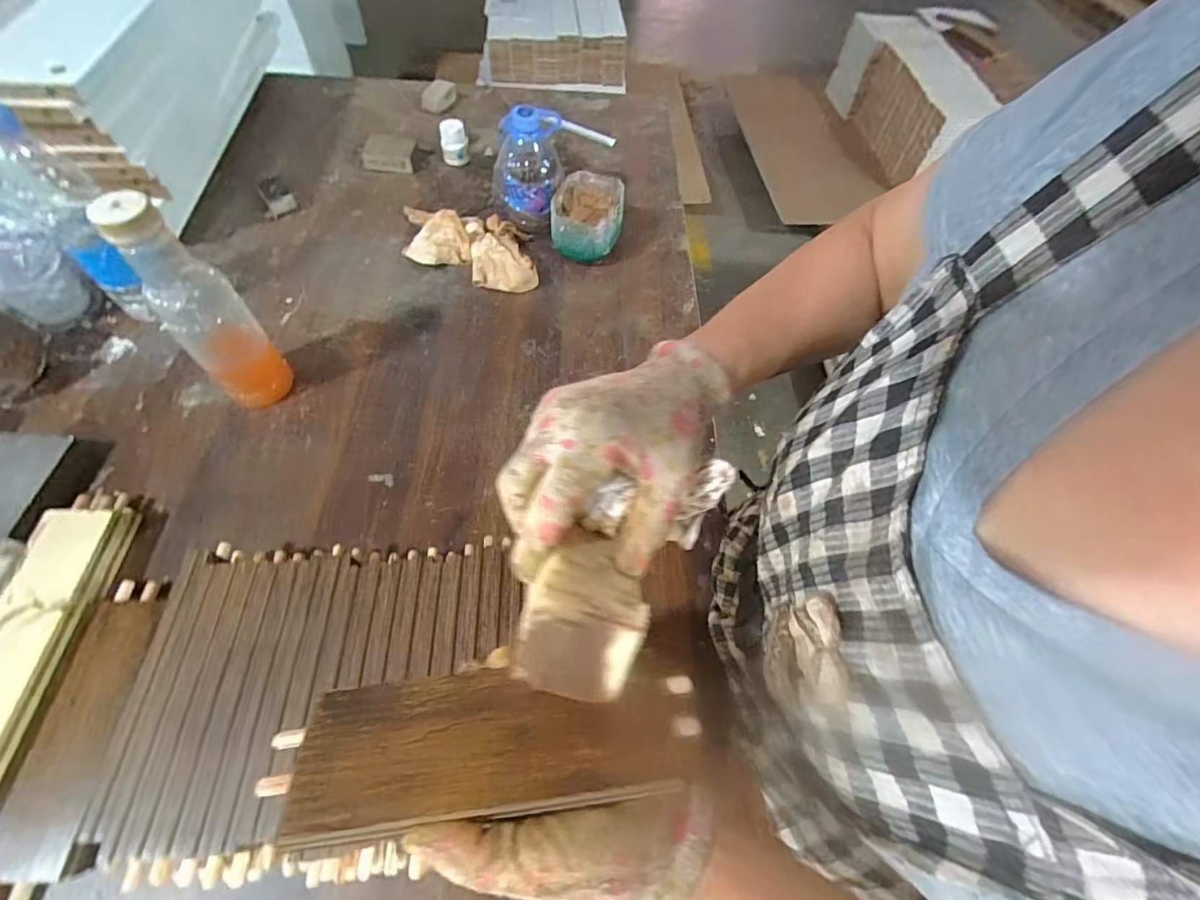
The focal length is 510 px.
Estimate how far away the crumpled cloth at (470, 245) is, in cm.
63.8
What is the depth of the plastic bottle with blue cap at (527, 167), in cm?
63.3
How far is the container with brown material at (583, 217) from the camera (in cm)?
64.7
